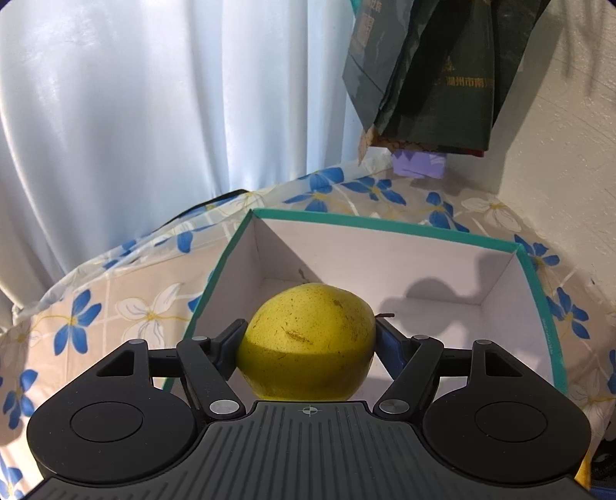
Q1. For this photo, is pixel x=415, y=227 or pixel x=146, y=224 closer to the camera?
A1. pixel x=415, y=227

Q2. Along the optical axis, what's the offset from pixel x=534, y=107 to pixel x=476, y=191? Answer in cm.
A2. roughly 16.5 cm

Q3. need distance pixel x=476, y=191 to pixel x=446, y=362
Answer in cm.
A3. roughly 51.4 cm

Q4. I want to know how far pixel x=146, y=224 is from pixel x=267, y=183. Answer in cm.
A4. roughly 23.7 cm

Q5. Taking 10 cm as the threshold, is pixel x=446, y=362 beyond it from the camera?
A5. no

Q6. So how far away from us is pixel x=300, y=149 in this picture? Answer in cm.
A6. roughly 51.3 cm

